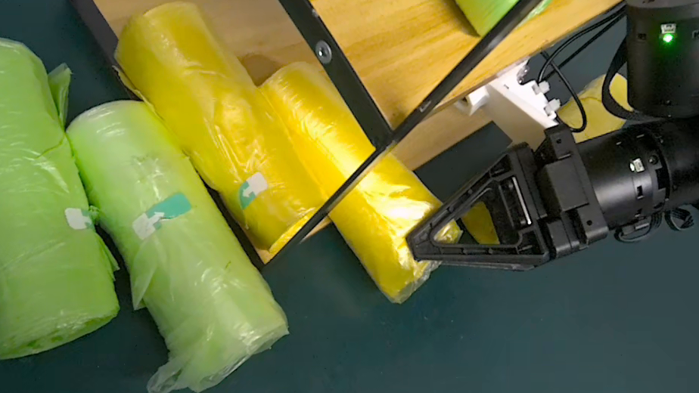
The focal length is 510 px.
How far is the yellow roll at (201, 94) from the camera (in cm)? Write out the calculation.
Actual span: about 13.1 cm
Edges: (138, 14), (301, 223)
Span in pixels = sqrt((301 - 138)^2 + (223 - 14)^2) = 265 px
Depth = focal length * actual span / span in pixels = 510 * 13.1 / 265 = 25.2 cm
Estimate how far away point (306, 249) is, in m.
0.332
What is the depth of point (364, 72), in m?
0.172
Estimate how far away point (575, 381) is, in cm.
41.2
